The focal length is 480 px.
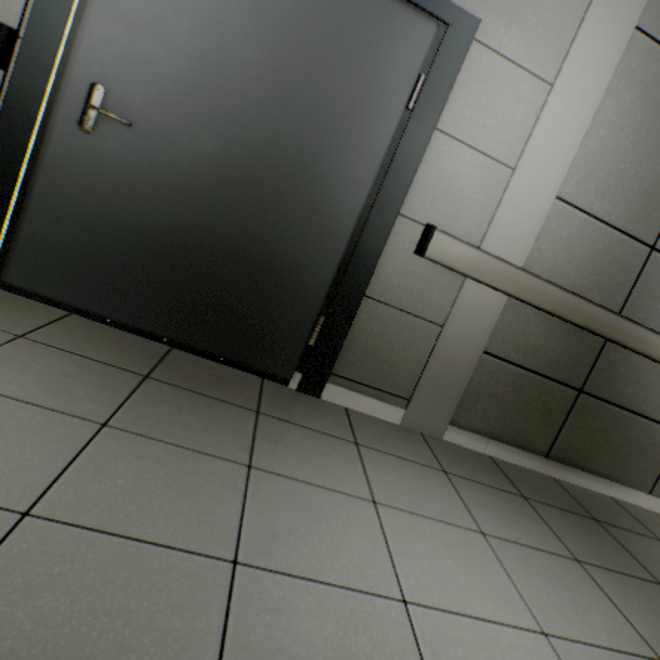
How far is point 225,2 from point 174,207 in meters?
0.98

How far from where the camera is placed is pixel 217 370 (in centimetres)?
257

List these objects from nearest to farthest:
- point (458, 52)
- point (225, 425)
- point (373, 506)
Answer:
point (373, 506) < point (225, 425) < point (458, 52)

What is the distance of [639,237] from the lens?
8.96 ft

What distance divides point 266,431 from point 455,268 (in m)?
1.36

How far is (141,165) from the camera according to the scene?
242 cm

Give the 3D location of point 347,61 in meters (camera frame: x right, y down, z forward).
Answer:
(0.10, -1.35, 2.37)

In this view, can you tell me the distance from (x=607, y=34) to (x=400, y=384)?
2253 millimetres

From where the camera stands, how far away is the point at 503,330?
9.17 feet

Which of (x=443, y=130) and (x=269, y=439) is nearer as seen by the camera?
(x=269, y=439)

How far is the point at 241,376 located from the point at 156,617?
1605mm

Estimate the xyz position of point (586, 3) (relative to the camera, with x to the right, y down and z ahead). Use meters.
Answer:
(1.38, -1.76, 2.40)

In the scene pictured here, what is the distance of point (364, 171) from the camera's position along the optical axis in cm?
250

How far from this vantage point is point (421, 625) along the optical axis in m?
1.30

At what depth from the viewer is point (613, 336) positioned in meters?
2.80

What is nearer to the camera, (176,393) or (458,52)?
(176,393)

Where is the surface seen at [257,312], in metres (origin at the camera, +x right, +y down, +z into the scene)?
(-0.38, -0.09, 2.63)

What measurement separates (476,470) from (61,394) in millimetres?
2019

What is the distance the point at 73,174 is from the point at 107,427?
1.37 metres

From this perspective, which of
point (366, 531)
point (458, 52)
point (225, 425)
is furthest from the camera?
point (458, 52)

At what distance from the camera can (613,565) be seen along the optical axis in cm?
209

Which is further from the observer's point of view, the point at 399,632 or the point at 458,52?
the point at 458,52

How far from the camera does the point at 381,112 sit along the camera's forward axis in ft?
8.01
